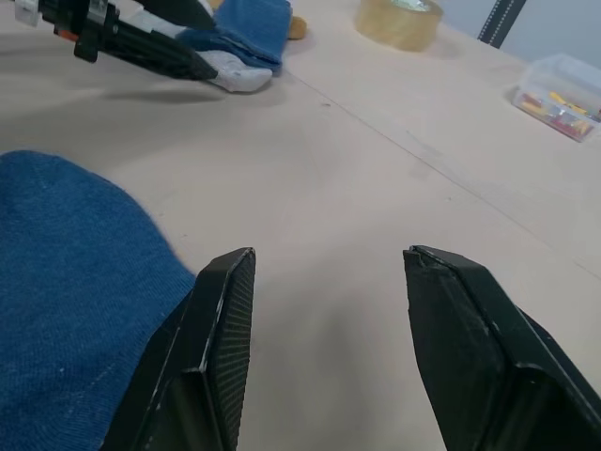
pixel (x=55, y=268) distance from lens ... 6.4 inches
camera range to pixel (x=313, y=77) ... 14.3 inches
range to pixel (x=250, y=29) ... 13.7 inches
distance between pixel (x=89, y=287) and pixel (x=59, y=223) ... 1.7 inches
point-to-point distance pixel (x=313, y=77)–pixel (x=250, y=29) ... 2.9 inches
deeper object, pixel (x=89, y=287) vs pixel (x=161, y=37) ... pixel (x=161, y=37)
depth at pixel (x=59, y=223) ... 7.1 inches
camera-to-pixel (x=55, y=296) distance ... 6.1 inches
